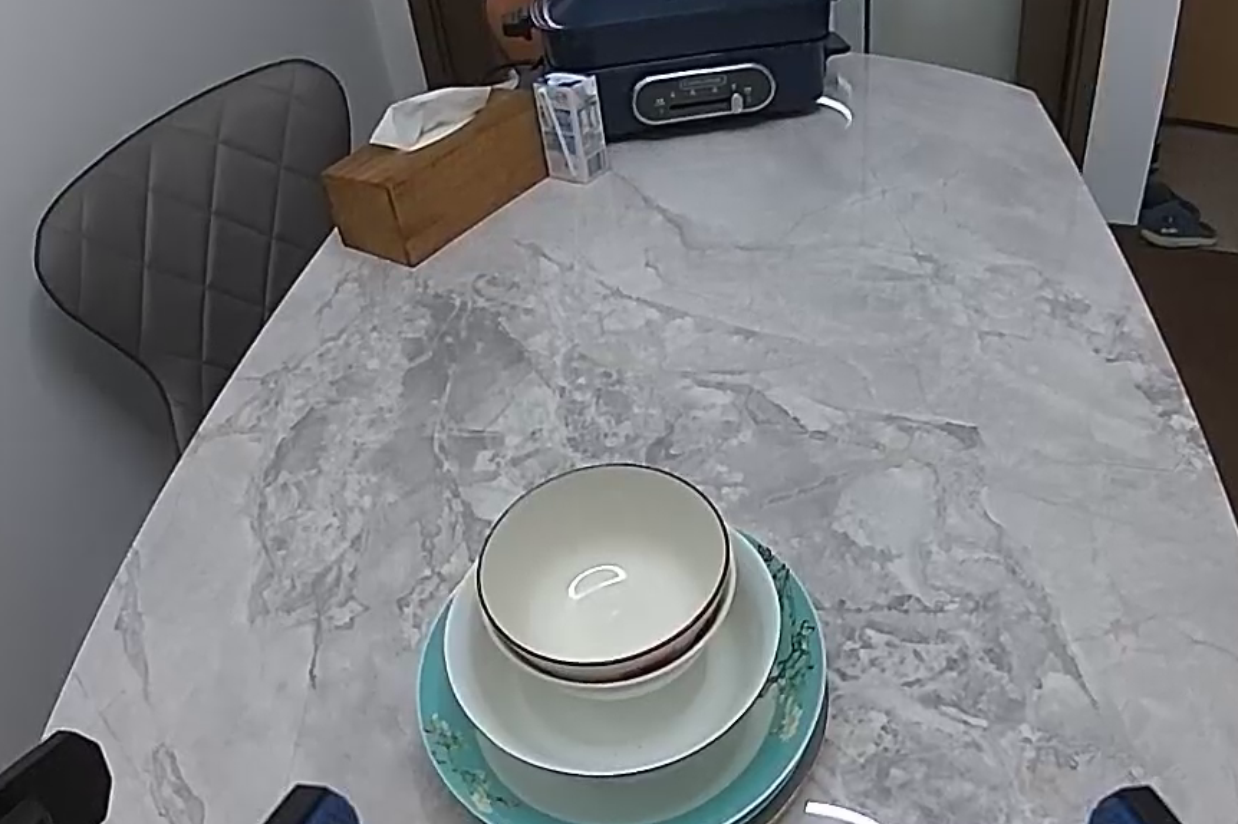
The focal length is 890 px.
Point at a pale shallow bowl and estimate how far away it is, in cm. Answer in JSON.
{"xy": [601, 579], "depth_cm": 41.4}
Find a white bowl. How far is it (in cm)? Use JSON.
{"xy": [585, 735], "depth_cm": 38.9}
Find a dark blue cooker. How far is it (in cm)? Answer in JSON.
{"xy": [688, 35], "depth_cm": 83.4}
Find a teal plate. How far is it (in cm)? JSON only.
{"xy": [800, 671], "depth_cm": 44.6}
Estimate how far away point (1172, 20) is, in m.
1.659
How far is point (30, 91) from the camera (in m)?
0.768
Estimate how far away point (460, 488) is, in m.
0.603
